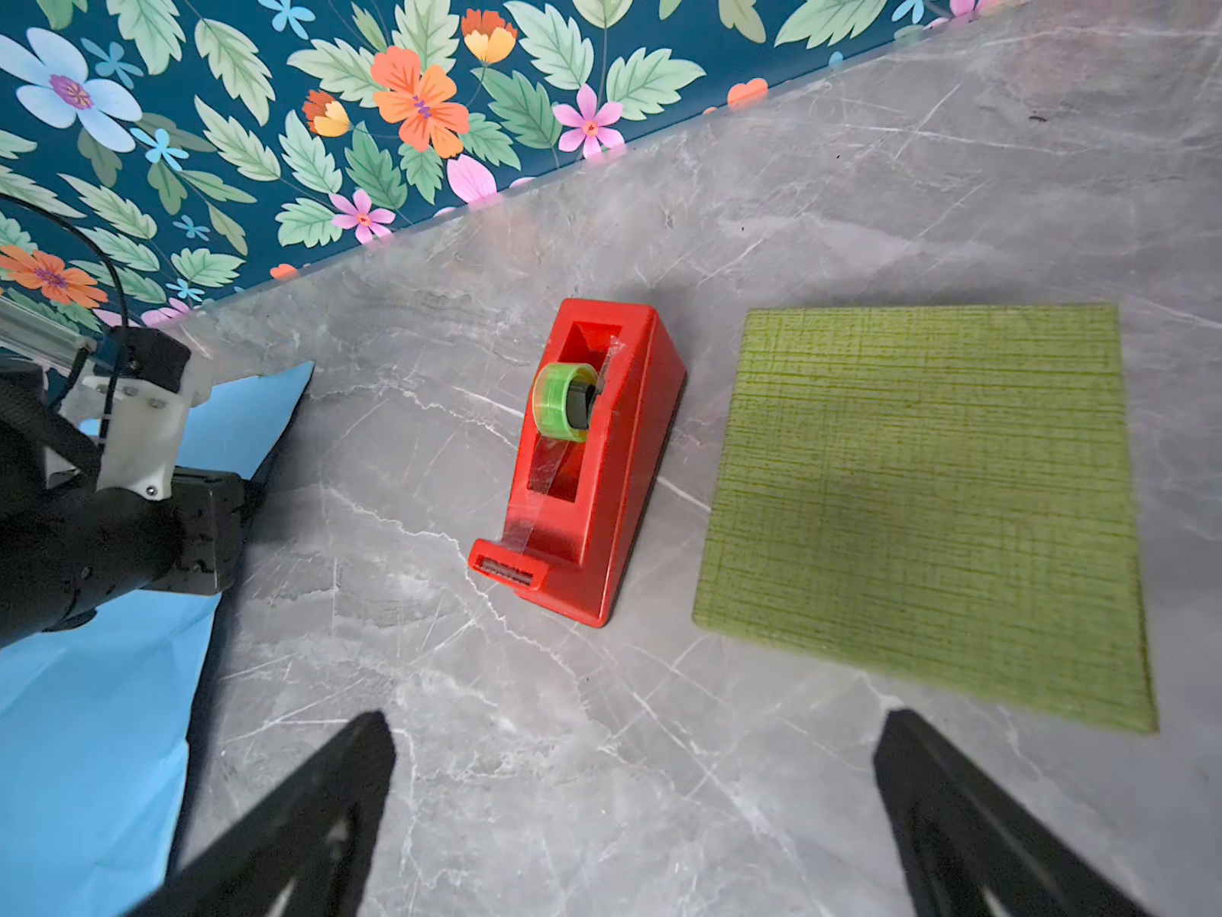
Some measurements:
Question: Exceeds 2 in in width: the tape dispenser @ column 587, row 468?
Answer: Yes

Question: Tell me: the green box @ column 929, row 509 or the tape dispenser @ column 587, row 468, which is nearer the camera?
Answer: That's the green box.

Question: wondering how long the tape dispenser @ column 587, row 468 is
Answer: around 14.6 cm

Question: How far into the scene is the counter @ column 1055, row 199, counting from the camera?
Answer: Close to 28.2 cm.

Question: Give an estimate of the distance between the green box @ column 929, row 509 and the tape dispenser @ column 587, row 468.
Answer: About 14.3 cm apart.

